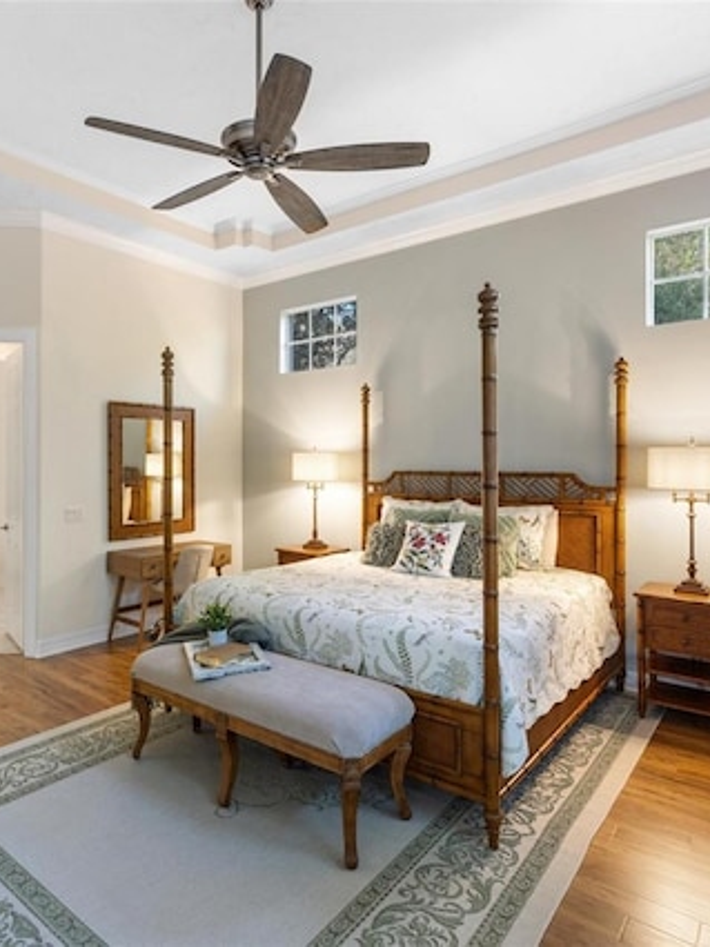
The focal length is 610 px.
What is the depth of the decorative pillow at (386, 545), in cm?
416.8
